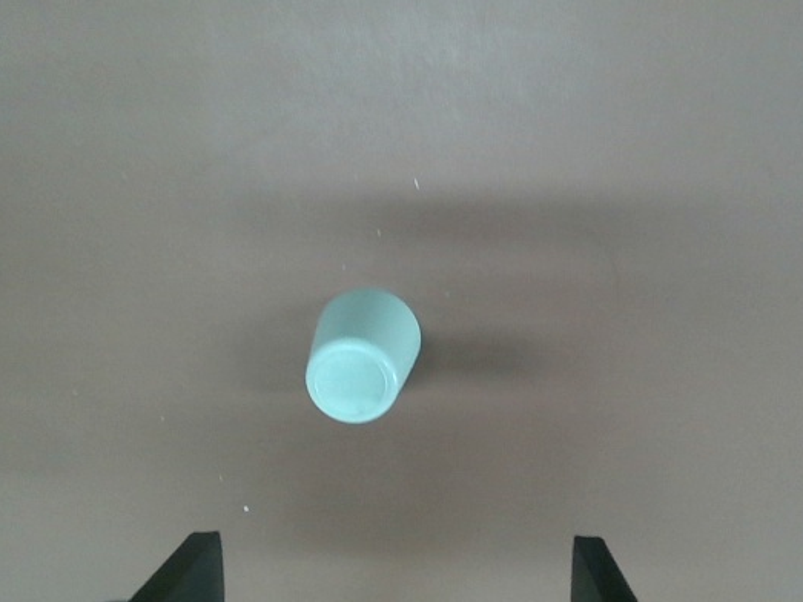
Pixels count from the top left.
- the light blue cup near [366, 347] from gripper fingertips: 20.0 cm.
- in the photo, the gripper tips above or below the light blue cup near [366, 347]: Below.
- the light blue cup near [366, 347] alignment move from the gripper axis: 3.3 cm to the left, then 2.9 cm up.
